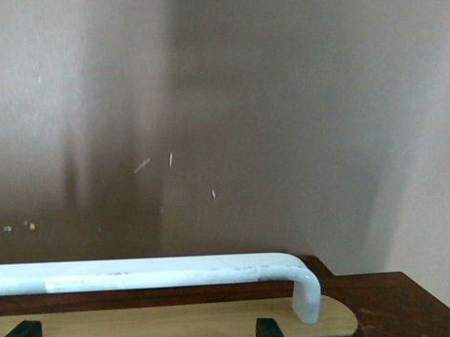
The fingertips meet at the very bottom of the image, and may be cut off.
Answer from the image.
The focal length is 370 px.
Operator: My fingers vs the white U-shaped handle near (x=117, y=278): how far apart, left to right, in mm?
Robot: left: 15
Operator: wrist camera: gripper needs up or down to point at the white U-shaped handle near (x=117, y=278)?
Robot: up
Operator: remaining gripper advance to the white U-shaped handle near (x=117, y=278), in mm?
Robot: 6
